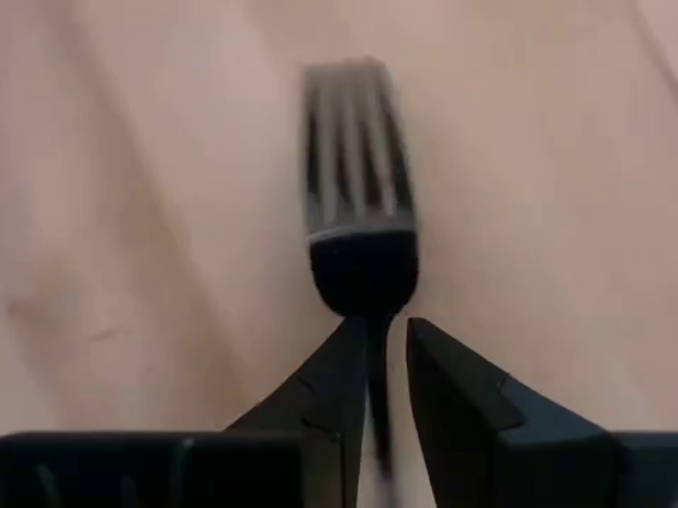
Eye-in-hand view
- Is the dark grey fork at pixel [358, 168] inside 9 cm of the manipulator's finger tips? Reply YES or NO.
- YES.
